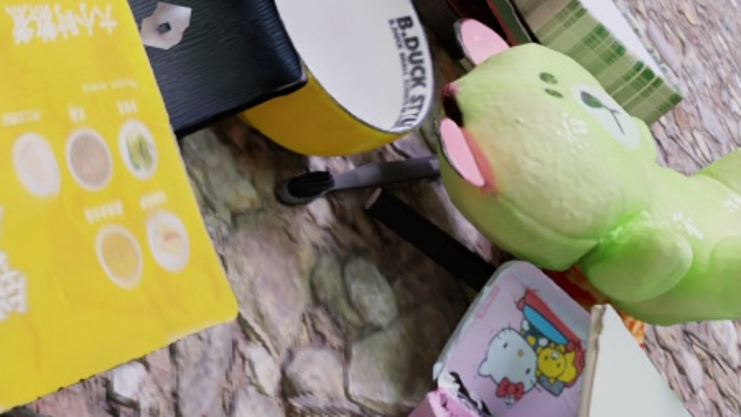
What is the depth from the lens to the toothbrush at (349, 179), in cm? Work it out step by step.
Edges: (275, 195), (438, 162)
Real size across the view ≈ 8.3 cm
Size in pixels = sqrt((438 - 275)^2 + (195 - 162)^2) = 166 px
Focal length ≈ 1510 px
Depth = focal length * real size / size in pixels = 1510 * 8.3 / 166 = 75.5 cm
